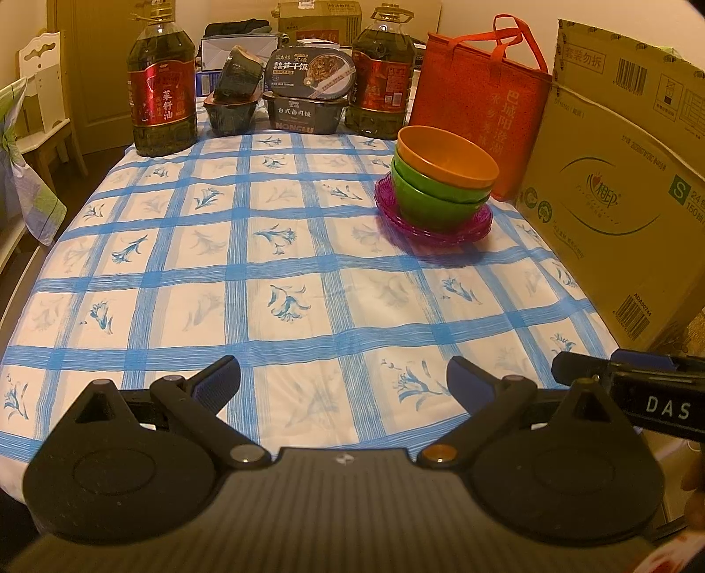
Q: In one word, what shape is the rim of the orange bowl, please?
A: Round
Q: For this image, determine the depth of point (408, 344).
A: about 33.2 cm
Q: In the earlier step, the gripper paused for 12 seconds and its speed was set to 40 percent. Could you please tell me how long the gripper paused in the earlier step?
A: 12 seconds
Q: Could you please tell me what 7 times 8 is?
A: It is 56
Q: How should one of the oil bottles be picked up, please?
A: Grip it firmly and keep it upright, since it may be heavy and could spill.
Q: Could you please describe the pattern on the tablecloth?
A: It has blue crossing bands on white with small floral sprigs.
Q: What's nearer the camera in this picture, the red bag seen at (480, 106) or the large cardboard box seen at (617, 185)?
A: the large cardboard box
Q: ok so the orange bowl seen at (447, 157) and the blue-checked cloth seen at (265, 265), which one is further away from the camera in this shot
A: the orange bowl
